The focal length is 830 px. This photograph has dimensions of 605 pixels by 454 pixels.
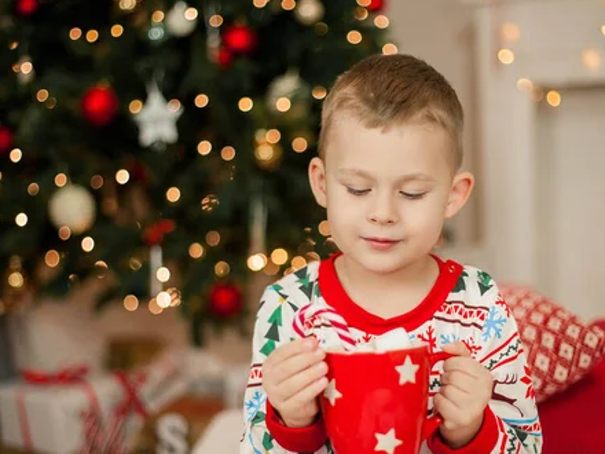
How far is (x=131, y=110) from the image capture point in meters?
2.37

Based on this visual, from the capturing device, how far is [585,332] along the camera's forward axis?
1.36m

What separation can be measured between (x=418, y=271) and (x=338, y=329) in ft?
0.46

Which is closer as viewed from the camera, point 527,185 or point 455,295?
point 455,295

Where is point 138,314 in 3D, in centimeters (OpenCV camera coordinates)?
(-59, 31, 298)

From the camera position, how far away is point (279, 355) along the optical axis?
0.91m

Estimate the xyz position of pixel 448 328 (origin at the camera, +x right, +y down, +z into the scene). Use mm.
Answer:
(196, 135, 1109)

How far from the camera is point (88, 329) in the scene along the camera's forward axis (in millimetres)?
2956

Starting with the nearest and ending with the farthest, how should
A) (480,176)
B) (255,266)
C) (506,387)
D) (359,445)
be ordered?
1. (359,445)
2. (506,387)
3. (255,266)
4. (480,176)

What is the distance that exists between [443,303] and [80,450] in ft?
5.18

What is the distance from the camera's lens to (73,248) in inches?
97.0

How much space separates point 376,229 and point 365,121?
0.44ft

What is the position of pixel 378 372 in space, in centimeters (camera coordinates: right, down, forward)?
(7, 14, 81)

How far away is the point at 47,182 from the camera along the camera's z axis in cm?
238

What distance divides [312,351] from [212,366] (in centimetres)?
182

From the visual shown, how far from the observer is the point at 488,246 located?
2639 millimetres

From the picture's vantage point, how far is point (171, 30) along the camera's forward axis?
7.64 ft

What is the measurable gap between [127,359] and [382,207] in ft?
6.51

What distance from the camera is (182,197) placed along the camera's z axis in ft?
7.71

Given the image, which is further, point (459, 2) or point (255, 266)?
point (459, 2)

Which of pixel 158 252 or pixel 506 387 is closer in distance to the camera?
pixel 506 387

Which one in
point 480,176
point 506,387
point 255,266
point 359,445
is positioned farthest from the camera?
point 480,176

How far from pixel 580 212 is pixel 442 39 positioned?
2.63 ft
